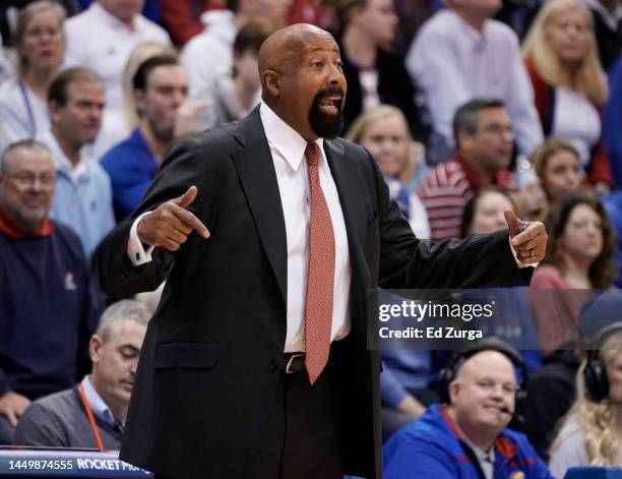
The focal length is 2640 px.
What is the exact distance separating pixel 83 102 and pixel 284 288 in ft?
25.9

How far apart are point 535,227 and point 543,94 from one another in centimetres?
1216

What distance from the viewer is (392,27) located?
1769cm

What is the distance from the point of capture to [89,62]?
16281mm

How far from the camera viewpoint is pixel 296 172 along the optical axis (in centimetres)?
677

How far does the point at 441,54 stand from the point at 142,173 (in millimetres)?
4261

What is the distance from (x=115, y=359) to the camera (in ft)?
33.5

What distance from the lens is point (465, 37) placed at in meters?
18.4

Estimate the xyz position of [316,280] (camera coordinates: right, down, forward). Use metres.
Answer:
(0.01, 0.10, 6.50)

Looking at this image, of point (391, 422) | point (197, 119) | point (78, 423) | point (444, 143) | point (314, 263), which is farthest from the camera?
point (444, 143)

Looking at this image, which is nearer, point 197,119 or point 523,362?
point 523,362

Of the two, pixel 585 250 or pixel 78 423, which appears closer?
pixel 78 423

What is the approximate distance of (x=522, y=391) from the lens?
34.3ft

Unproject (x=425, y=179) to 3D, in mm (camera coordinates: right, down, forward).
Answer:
(665, -349, 15383)

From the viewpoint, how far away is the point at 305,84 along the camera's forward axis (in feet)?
21.8

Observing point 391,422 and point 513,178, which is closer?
point 391,422

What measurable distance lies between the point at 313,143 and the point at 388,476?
3.34 meters

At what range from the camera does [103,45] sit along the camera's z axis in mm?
16281

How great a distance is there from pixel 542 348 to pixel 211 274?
1194mm

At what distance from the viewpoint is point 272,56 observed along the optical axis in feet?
22.0

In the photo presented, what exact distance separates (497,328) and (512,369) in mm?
3619

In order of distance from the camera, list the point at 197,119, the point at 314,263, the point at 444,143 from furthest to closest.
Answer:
the point at 444,143 > the point at 197,119 > the point at 314,263

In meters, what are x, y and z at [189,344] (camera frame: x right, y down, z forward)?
(-0.29, 0.25, 6.34)
